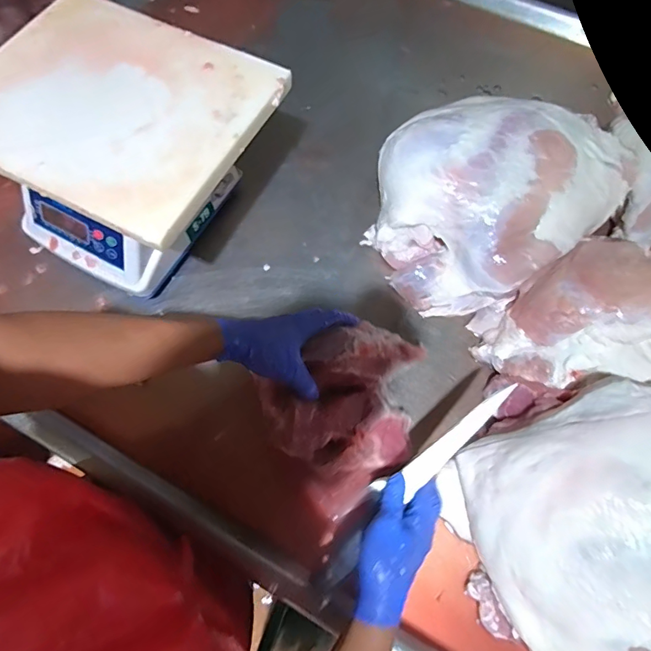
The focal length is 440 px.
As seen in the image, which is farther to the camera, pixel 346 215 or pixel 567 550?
pixel 346 215

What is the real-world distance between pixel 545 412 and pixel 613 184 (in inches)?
13.93

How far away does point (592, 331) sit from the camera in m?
0.546

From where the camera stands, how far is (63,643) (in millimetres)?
227

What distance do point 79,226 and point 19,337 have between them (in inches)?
12.87

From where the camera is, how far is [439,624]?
20.32 inches

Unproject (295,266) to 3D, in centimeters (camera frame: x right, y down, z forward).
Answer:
(-4.5, -9.1, 67.7)

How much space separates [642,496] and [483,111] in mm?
540

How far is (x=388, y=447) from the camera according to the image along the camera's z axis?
1.761ft

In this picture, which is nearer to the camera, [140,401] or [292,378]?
[292,378]

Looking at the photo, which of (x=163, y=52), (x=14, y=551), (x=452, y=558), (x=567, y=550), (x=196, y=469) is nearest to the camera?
(x=14, y=551)

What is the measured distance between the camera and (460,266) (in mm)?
623

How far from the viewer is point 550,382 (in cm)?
56.5

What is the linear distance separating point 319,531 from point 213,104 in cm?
55.7

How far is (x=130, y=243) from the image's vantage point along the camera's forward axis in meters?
0.584

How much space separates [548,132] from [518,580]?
57.3cm

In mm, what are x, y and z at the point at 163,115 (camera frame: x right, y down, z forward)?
(-204, -266, 557)

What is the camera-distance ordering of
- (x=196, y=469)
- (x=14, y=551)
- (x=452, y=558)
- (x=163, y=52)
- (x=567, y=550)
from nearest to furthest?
(x=14, y=551) < (x=567, y=550) < (x=452, y=558) < (x=163, y=52) < (x=196, y=469)

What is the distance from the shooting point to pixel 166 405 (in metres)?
0.626

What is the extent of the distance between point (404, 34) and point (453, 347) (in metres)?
0.676

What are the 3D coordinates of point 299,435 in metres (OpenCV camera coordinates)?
(-0.028, 0.118, 0.473)

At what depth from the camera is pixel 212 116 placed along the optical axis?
551 millimetres

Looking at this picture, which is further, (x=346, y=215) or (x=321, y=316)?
(x=346, y=215)
